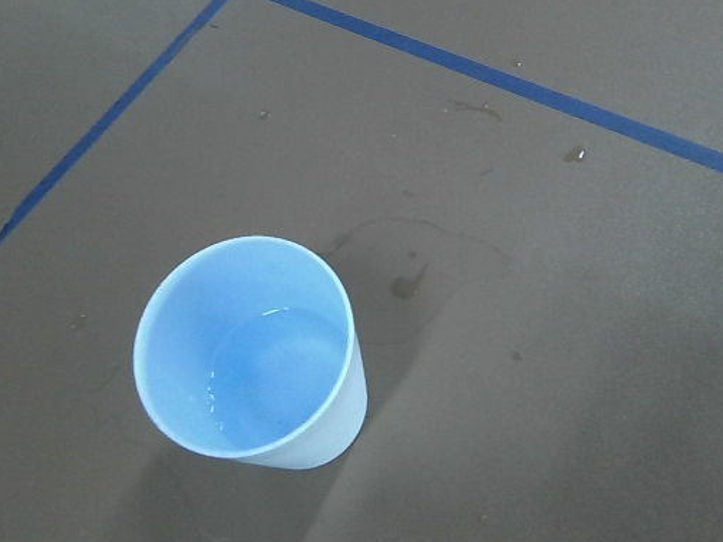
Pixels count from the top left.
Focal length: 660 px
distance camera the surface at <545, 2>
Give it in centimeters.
About 36.5 centimeters.
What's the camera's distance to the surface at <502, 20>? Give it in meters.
The camera is 0.365 meters from the surface at <502, 20>.
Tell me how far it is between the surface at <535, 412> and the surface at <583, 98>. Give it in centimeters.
Close to 16.2 centimeters.
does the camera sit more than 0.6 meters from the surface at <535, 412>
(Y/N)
N
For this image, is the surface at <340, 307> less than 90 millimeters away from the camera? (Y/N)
N
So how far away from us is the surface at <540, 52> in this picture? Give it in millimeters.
About 351 millimeters.
